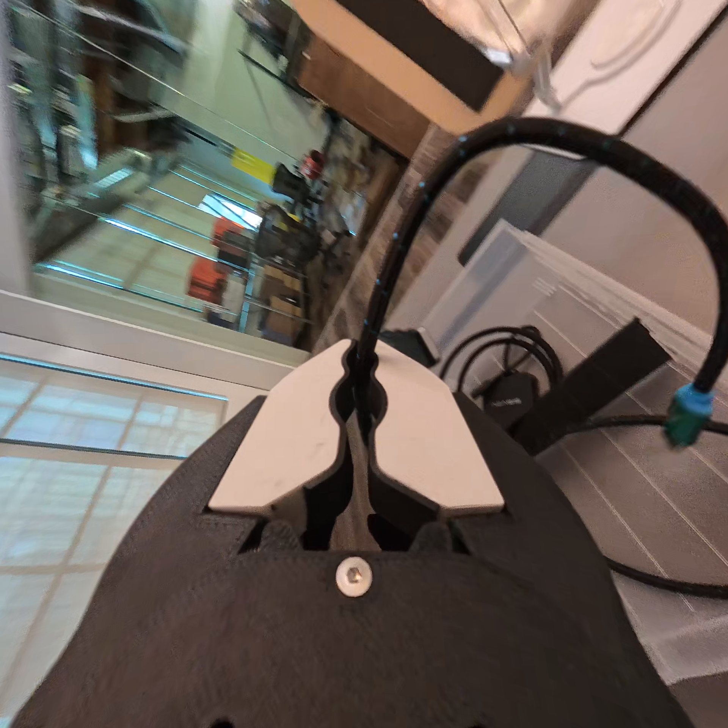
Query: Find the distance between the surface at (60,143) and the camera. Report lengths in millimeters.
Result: About 2887 millimeters.
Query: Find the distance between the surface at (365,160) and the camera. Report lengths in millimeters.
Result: About 2869 millimeters.
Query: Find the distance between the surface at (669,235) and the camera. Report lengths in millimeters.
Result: About 257 millimeters.
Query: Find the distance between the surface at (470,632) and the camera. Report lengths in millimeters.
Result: About 44 millimeters.
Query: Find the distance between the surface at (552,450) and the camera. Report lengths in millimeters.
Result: About 291 millimeters.
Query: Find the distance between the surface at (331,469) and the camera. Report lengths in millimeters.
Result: About 71 millimeters.
